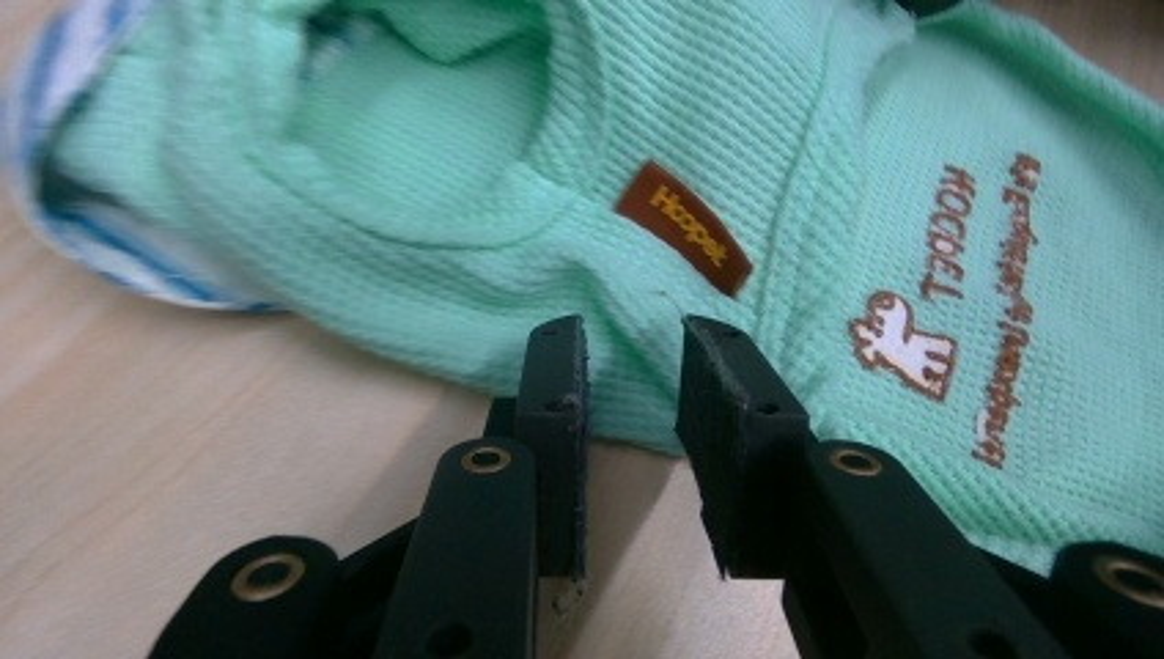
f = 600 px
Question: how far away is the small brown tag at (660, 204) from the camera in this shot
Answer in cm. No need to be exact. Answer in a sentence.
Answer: The small brown tag at (660, 204) appears at a camera distance of 11 cm.

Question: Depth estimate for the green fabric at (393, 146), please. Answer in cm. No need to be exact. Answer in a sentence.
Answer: The camera is separated from the green fabric at (393, 146) by 11 cm.

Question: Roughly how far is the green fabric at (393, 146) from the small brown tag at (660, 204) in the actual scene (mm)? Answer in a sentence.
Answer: Taking depth into account, the green fabric at (393, 146) and the small brown tag at (660, 204) are 50 mm apart.

